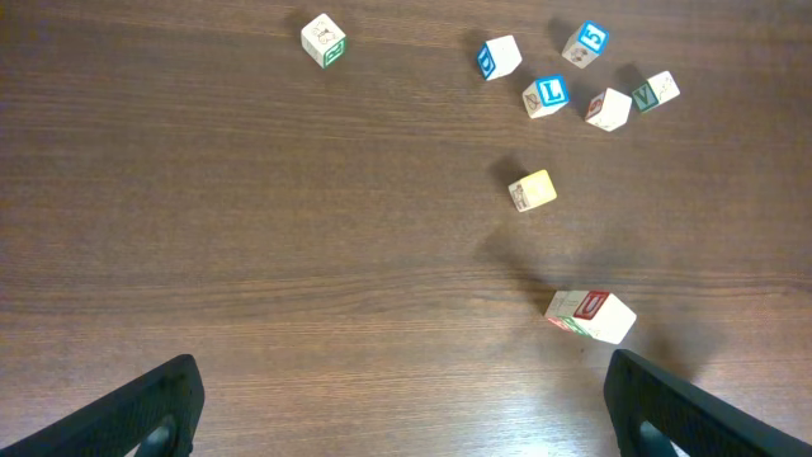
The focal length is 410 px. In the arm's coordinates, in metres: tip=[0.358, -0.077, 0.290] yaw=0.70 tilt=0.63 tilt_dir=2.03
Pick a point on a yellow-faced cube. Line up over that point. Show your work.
Yellow-faced cube: pixel (533, 189)
Where the gripper would land: (351, 312)
Offset right in the picture ~ 0.173 m
Offset up in the picture ~ 0.120 m
Picture right, in the arm's axes = (cos(yaw), sin(yaw)) = (cos(0.70), sin(0.70)) = (0.765, 0.644)
Picture up, in the arm's axes = (-sin(yaw), cos(yaw)) = (-0.644, 0.765)
Move = offset right * picture right + offset up * picture up = 0.173 * (0.765, 0.644) + 0.120 * (-0.644, 0.765) = (0.055, 0.203) m
Goal = tip + move = (0.358, -0.077) + (0.055, 0.203) = (0.413, 0.126) m
Length of the move = sqrt(0.055**2 + 0.203**2) = 0.210 m
Lined up already (within 0.02 m)? 0.210 >= 0.02, so no
